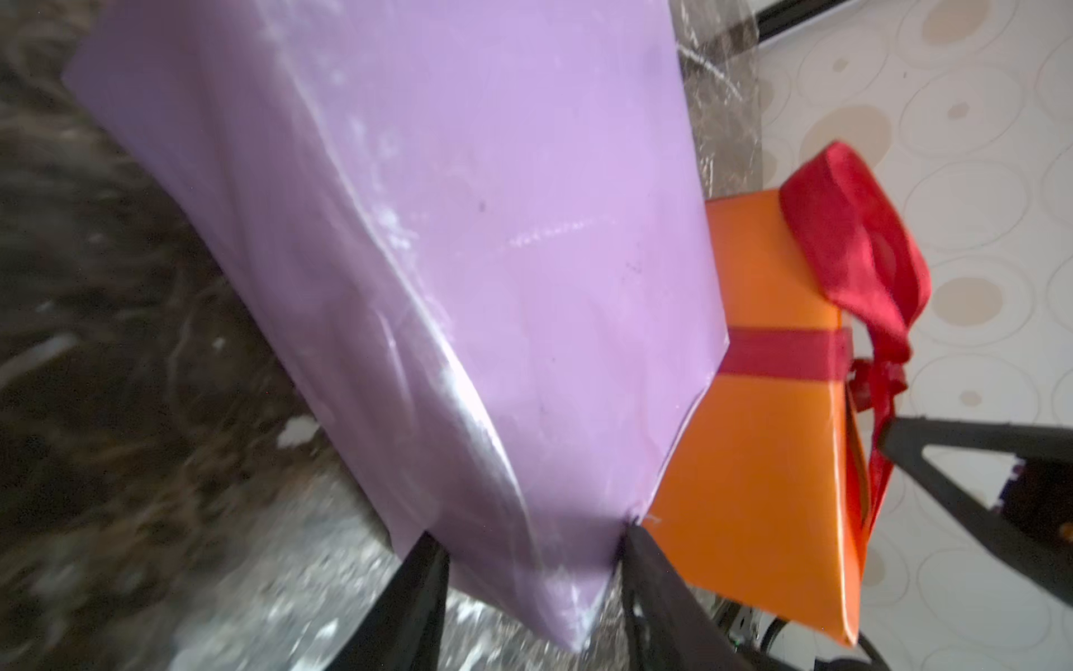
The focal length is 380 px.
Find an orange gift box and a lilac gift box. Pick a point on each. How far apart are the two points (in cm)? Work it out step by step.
Orange gift box: at (765, 506), depth ≈ 16.5 cm
Lilac gift box: at (426, 171), depth ≈ 4.9 cm
Offset across the image ≈ 14.8 cm
Depth offset = 16.5 − 4.9 = 11.6 cm
Straight-line distance = √(offset across the image² + depth offset²) = √(14.8² + 11.6²) = 18.8 cm
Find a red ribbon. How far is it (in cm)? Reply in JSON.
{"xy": [866, 259], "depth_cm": 14.8}
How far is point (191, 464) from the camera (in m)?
0.09
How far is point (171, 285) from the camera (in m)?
0.09
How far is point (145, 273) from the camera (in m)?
0.09
